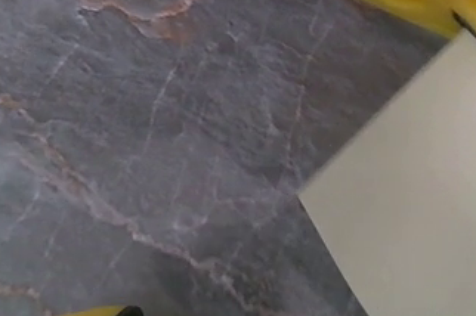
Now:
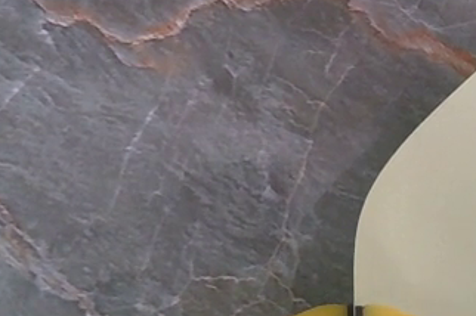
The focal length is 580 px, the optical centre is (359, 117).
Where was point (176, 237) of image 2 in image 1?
[200, 169]
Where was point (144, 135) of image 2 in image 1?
[167, 91]
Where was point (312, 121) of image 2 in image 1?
[302, 71]
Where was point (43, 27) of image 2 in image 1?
[79, 13]
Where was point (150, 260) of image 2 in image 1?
[180, 189]
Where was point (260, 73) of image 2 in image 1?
[256, 36]
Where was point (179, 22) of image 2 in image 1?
[187, 1]
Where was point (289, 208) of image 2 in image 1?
[290, 141]
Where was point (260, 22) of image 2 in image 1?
out of view
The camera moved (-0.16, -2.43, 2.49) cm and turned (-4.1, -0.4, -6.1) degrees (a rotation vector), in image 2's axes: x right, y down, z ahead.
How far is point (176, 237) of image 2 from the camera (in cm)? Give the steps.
In image 1: (200, 169)
Lens distortion: small
Without the rotation = (200, 169) rotated by (4.1, 0.4, 6.1) degrees = (202, 111)
Parallax in y = 111 - 237 = -126 px
Pixels from centre = 111 - 117 = -6 px
Depth = (focal length · move down - pixels from centre · move ahead) / parallax = (580 · (-2.43) - (-6) · 2.49) / (-126) = (-1409.4 - (-14.94)) / (-126) = -1394.46 / (-126) = 11.1 cm
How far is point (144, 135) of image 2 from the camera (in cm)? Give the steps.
In image 1: (167, 91)
Lens distortion: small
Without the rotation = (167, 91) rotated by (4.1, 0.4, 6.1) degrees = (176, 29)
Parallax in y = 29 - 135 = -106 px
Pixels from centre = 29 - 117 = -88 px
Depth = (focal length · move down - pixels from centre · move ahead) / parallax = (580 · (-2.43) - (-88) · 2.49) / (-106) = (-1409.4 - (-219.12)) / (-106) = -1190.28 / (-106) = 11.2 cm
